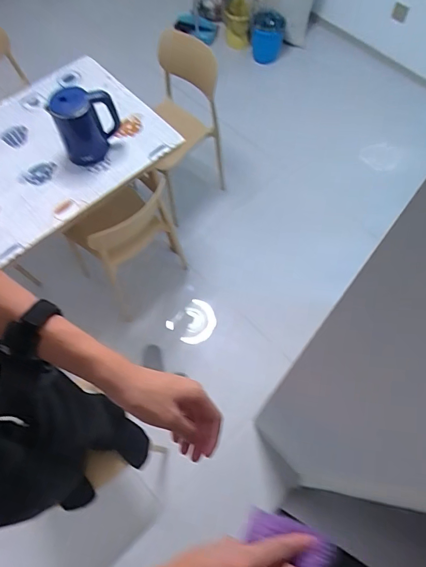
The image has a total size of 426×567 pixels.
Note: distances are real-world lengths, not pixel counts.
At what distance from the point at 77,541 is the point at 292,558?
57.59 inches

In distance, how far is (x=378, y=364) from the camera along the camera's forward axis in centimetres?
62.1

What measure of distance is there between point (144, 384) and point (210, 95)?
1.64 m

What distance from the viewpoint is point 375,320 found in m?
0.60

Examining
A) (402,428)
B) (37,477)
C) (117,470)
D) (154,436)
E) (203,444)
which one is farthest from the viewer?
(154,436)

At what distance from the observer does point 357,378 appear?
64.3cm

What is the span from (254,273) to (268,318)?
25.5cm

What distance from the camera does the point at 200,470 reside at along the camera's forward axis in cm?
164.5

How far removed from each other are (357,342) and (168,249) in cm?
145.7

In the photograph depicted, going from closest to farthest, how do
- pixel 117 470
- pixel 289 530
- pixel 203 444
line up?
pixel 289 530
pixel 203 444
pixel 117 470

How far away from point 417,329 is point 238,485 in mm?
1260

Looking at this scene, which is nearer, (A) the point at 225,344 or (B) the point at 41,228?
(B) the point at 41,228

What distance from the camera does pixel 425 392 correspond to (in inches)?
23.56

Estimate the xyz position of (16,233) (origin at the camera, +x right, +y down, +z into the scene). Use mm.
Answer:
(-616, -158, 1278)

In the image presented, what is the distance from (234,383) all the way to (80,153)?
1.36 metres

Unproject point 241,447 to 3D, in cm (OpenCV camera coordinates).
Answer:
(11.3, 65.7, 163.3)

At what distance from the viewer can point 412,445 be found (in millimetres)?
628

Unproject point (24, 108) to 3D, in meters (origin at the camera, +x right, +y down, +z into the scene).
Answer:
(-0.699, -0.649, 1.510)

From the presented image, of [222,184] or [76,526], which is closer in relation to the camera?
[76,526]

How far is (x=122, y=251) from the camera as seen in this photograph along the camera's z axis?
4.882 feet

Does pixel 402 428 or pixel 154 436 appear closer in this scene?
pixel 402 428

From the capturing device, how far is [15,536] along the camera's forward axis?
4.925 feet

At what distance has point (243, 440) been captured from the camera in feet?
5.40
